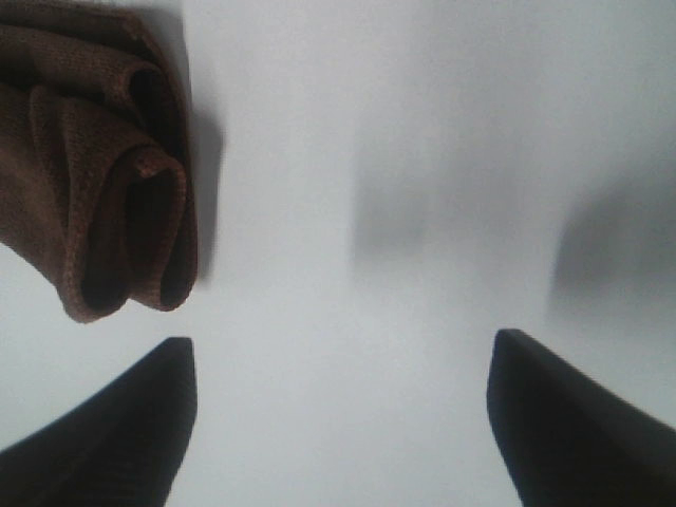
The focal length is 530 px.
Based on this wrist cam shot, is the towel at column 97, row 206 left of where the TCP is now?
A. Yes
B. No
A
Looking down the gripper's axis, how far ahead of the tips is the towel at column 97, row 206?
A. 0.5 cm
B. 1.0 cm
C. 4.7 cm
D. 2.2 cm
C
